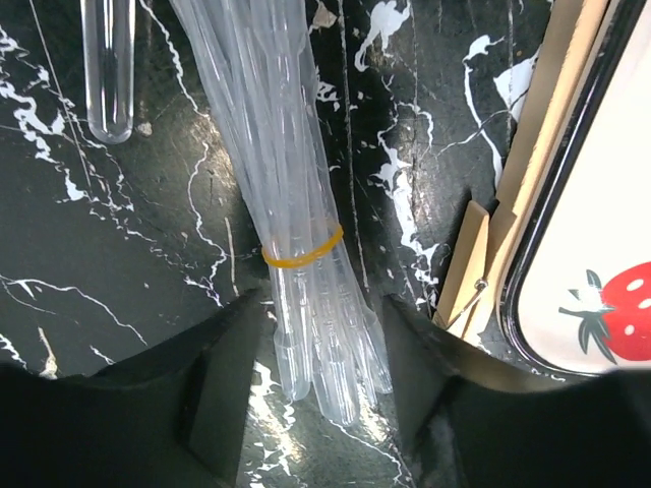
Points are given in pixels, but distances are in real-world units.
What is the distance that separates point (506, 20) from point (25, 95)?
0.490ft

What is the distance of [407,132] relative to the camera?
13.2cm

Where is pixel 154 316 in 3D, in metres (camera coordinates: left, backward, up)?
(0.074, -0.168, -0.029)

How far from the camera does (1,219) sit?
14.4cm

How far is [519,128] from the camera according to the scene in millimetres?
130

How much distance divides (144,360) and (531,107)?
0.426 feet

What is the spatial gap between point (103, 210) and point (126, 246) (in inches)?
0.62

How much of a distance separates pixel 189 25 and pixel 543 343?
0.170 m

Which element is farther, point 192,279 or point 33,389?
point 192,279

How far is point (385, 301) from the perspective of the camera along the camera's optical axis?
0.138 m

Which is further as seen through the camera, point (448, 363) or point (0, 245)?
point (0, 245)

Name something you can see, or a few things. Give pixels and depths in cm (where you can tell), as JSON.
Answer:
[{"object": "wooden clothespin", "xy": [463, 266], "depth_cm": 14.6}, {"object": "strawberry-printed plate", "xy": [600, 255], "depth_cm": 15.1}, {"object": "short wooden stick", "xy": [529, 164], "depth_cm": 12.5}, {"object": "yellow rubber band", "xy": [304, 258]}]

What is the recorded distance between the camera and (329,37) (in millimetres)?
118

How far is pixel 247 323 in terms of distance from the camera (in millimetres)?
115

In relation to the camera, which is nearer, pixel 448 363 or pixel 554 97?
pixel 448 363

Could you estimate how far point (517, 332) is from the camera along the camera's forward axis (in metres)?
0.153

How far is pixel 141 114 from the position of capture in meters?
0.127

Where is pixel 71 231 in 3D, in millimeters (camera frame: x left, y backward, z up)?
(96, -147, 6)
